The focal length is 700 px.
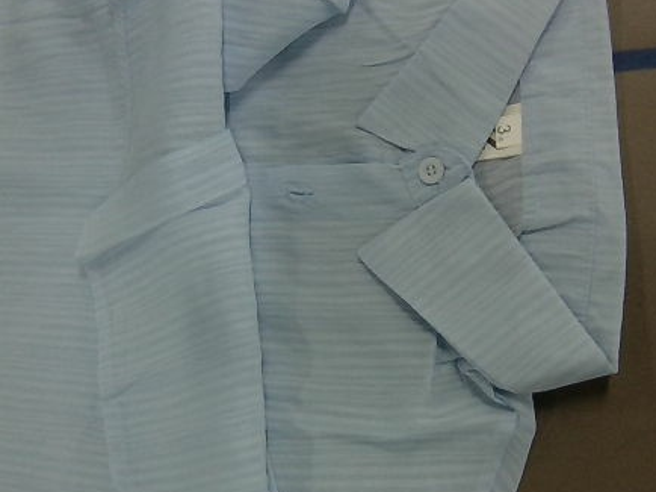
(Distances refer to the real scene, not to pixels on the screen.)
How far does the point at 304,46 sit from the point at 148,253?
0.14 metres

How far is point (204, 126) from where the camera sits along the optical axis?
1.226 ft

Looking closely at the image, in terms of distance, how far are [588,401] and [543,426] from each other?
0.83 inches

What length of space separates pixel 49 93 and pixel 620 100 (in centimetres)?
31.3

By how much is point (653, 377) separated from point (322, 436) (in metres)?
0.14

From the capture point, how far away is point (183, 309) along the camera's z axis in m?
0.36

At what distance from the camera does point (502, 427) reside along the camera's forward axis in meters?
0.29

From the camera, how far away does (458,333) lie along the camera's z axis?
30.8 centimetres

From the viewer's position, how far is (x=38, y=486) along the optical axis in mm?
361

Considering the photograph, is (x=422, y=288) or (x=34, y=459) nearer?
(x=422, y=288)

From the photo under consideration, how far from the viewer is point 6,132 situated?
0.42 m

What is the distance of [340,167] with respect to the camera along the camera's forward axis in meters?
0.35

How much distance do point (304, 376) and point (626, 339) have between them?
14.3 cm

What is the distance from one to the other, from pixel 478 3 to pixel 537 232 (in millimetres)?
115

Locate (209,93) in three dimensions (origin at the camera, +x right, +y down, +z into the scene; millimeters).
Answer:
(-63, -81, 376)

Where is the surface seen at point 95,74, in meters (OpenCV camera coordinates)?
(-0.134, -0.099, 0.408)

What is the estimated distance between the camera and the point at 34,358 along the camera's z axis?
0.38 m

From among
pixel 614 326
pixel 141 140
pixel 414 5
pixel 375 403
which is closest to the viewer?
pixel 614 326

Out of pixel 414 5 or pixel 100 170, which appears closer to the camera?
pixel 414 5

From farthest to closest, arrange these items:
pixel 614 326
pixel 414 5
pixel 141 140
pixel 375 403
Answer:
pixel 141 140 > pixel 414 5 > pixel 375 403 > pixel 614 326

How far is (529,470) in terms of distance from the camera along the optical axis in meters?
0.29

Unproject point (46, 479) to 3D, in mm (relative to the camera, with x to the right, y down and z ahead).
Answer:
(-147, 121, 360)

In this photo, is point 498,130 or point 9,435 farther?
point 9,435
